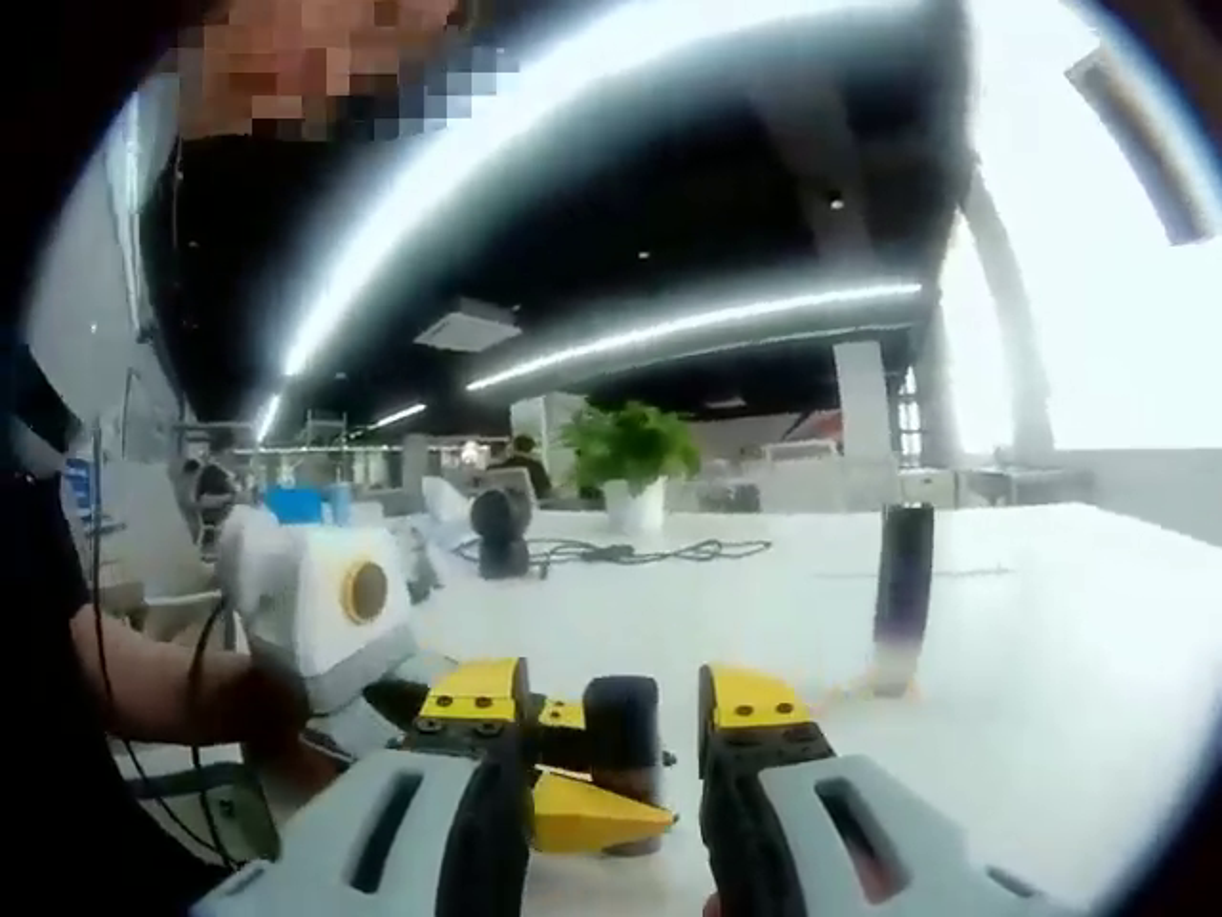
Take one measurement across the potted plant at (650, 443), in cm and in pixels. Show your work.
Physical span ≈ 23.8 cm
Edges: (599, 486), (680, 419)
Span in the image = √((680 − 599)² + (486 − 419)²) = 105 px
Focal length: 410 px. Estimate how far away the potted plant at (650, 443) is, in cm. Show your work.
Depth = focal length × physical span ÷ span in the image = 410 × 23.8 ÷ 105 = 92.9 cm
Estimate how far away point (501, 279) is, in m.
3.007
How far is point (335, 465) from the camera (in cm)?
421.3
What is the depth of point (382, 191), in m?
1.649
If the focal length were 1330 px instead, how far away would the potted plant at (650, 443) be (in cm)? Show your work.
Depth = focal length × physical span ÷ span in the image = 1330 × 23.8 ÷ 105 = 301.5 cm
